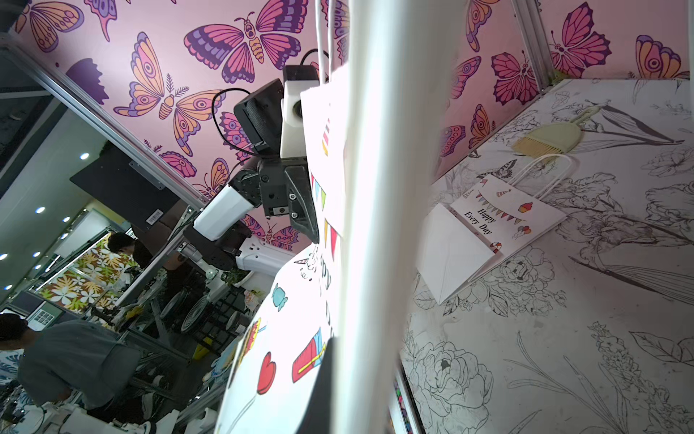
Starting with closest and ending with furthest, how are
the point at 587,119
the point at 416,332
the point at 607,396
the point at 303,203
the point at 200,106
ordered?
the point at 303,203, the point at 607,396, the point at 416,332, the point at 587,119, the point at 200,106

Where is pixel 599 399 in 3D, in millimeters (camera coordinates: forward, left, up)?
(284, -302, -203)

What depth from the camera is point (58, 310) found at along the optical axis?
240.0 cm

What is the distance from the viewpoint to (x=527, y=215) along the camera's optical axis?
47.7 cm

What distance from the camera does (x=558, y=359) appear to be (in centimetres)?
32.6

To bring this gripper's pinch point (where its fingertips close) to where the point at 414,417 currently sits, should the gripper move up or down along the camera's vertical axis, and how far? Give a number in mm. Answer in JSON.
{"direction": "down", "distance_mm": 256}

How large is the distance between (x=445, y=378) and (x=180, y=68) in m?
0.853

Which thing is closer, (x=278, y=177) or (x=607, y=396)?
(x=278, y=177)

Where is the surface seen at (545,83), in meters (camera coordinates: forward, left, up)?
(0.724, -0.611, 0.359)

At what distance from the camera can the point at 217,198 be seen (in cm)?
40.3

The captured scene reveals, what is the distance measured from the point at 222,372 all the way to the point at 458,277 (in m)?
0.743

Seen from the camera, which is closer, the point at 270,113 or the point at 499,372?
the point at 270,113

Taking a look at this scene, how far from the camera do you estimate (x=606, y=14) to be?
516mm

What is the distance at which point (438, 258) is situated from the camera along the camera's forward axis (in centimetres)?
54.2

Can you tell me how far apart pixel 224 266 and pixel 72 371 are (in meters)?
2.304

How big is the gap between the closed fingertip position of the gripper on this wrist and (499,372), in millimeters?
390

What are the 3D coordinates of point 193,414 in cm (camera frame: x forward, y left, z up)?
(76.7, 46.6, -59.2)

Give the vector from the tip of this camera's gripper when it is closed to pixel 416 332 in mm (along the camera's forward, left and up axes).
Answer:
(387, -149, -171)

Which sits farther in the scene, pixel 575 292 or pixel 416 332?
pixel 416 332

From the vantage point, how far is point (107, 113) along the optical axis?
629 millimetres

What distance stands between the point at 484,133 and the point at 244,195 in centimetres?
76.5

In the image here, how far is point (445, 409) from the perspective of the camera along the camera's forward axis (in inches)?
14.69

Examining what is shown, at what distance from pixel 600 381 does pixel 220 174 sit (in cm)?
85.8

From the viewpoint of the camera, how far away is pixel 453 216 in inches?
22.70

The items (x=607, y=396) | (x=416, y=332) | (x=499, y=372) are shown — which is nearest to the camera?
(x=607, y=396)

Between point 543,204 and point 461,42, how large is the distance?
1.532ft

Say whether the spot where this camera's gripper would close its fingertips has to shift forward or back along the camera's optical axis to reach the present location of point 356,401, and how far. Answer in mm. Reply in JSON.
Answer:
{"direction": "back", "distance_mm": 31}
